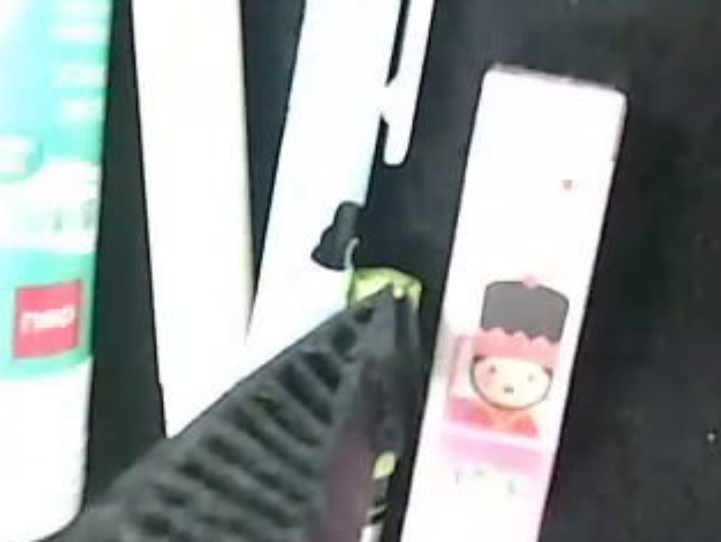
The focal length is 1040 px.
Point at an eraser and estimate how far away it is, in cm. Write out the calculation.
Position in the image: (547, 130)
Opposite edges: (441, 313), (577, 340)
Size in the image = sqrt((577 - 441)^2 + (340 - 313)^2) = 139 px
True size: about 1.6 cm
Distance = focal length * true size / size in the image = 1040 * 1.6 / 139 = 12.0 cm
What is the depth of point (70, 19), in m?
0.120
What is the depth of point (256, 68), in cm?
13.3
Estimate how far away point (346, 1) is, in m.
0.122
